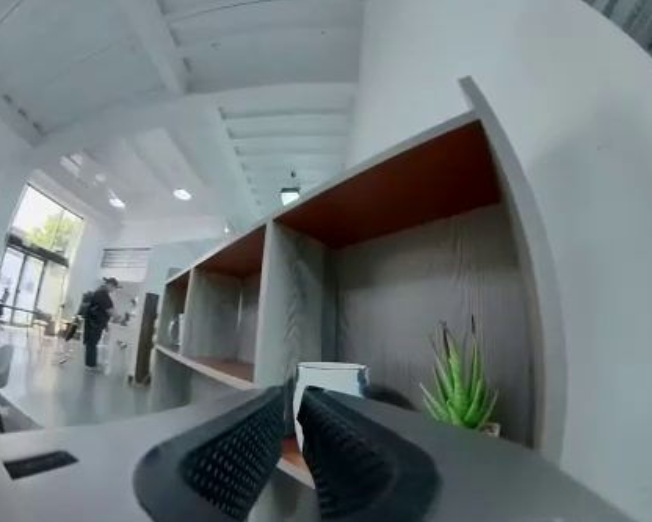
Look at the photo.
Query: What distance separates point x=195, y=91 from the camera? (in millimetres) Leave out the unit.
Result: 1332
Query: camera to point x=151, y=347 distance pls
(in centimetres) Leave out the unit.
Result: 271.9
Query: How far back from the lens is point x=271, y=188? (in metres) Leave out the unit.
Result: 2.760
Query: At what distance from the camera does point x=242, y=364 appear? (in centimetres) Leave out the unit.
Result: 43.3
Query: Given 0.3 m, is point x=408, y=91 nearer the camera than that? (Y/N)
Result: N.
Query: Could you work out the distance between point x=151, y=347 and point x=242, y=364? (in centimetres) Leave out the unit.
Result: 340.1
